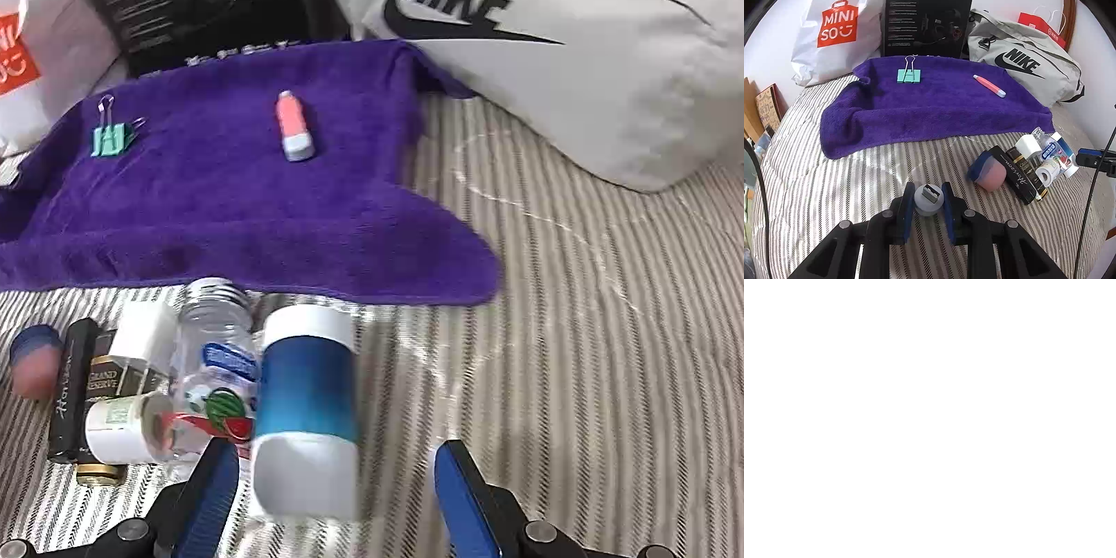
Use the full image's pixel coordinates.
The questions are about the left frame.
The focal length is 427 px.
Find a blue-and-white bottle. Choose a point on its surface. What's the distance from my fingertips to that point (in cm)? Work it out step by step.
Where the fingertips would meet: pixel (340, 456), depth ≈ 12.9 cm
Blue-and-white bottle: pixel (307, 415), depth ≈ 13.2 cm
Forward = object depth - fingertip depth = 13.2 - 12.9 = 0.3 cm
Right of the fingertips ≈ -1.1 cm
Down from the fingertips ≈ -1.2 cm
Total distance = √(forward² + right² + down²) = √(0.3² + (-1.1)² + (-1.2)²) = 1.7 cm
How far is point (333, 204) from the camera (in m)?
0.22
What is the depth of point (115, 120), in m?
0.33
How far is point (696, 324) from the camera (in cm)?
15.2
